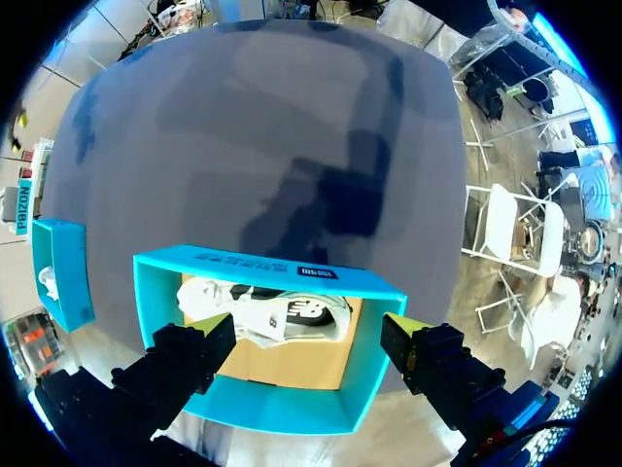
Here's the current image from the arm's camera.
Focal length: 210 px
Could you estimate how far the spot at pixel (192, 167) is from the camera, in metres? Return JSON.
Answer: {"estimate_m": 0.338}
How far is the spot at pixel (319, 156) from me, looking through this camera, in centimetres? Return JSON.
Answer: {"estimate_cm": 35.2}
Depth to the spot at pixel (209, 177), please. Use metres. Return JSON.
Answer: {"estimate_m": 0.342}
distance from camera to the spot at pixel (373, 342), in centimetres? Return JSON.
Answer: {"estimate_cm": 28.6}
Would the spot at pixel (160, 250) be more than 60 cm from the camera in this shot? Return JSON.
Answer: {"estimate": false}
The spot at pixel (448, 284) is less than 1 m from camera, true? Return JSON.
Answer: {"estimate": true}
